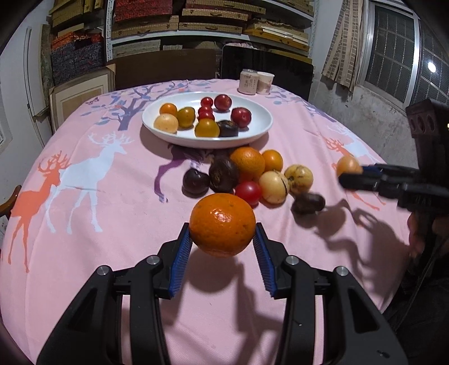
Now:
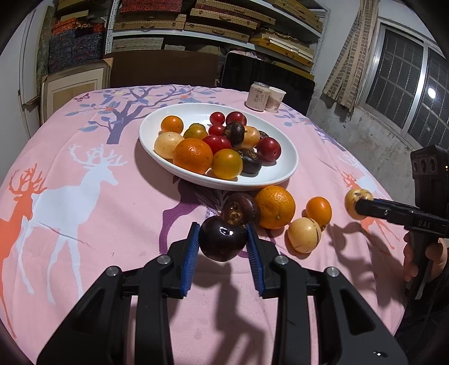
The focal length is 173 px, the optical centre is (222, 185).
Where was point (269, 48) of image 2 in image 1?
[263, 37]
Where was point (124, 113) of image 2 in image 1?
[131, 108]
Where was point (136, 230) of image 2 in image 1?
[139, 178]
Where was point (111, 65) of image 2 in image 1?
[114, 70]
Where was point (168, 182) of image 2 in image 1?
[164, 148]
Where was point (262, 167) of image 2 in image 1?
[239, 132]
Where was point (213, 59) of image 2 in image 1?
[210, 53]
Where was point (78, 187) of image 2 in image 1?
[97, 158]
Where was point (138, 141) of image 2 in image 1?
[143, 125]
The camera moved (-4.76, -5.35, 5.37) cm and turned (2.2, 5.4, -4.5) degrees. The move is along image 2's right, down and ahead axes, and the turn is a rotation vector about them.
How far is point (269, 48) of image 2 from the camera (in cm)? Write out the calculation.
Same point in image 1: (263, 37)
Lens distortion: too large to triangulate
Estimated depth ≈ 109.1 cm
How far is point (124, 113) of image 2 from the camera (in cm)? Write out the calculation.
Same point in image 1: (131, 108)
Lens distortion: too large to triangulate
Estimated depth ≈ 31.9 cm
